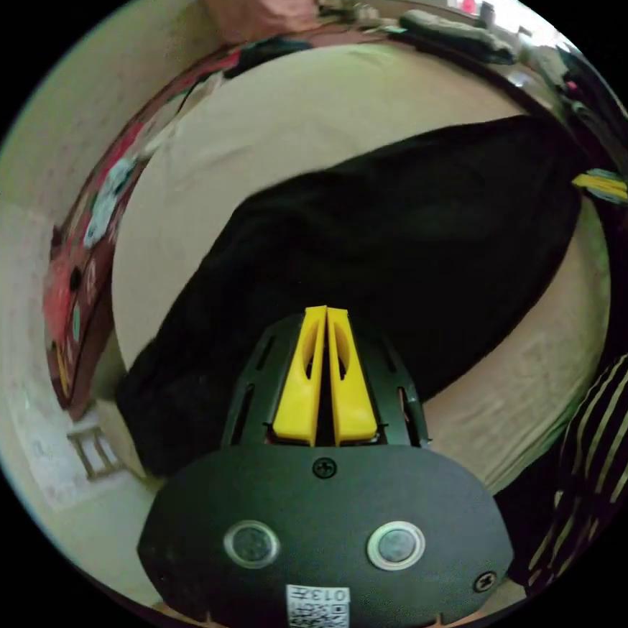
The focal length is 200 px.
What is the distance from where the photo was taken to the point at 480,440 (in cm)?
17.2

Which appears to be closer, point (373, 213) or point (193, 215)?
point (373, 213)

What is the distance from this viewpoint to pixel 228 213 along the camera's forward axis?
0.883 ft

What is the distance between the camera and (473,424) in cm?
17.8

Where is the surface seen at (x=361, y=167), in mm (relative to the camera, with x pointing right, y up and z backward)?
(57, 187, -213)

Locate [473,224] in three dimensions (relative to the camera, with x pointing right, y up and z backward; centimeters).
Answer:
(18.8, 10.6, -17.8)

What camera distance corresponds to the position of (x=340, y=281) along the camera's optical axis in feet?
0.679

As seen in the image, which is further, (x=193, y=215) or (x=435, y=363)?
(x=193, y=215)

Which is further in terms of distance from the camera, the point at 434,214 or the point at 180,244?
the point at 180,244

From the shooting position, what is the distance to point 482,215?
17.6cm

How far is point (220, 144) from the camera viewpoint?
0.296 m

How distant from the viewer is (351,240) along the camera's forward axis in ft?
0.676

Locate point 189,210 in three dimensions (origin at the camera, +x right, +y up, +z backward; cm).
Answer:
(-22.3, 18.0, -29.2)

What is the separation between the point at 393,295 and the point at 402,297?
1.0 cm

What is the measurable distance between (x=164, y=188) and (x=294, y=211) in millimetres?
364

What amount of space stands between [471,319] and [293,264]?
20.6 cm

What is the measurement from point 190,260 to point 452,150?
0.427 metres

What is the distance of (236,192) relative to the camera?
0.270 meters

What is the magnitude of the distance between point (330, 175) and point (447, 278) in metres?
0.185

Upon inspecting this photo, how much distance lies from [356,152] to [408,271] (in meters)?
0.196

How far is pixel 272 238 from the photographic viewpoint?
221mm
